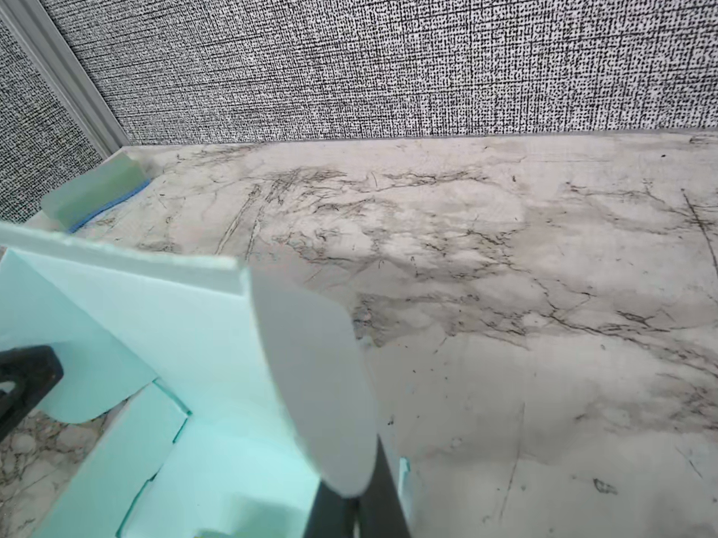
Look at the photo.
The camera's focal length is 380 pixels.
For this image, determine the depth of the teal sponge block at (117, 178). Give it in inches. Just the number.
18
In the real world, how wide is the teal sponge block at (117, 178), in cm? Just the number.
5
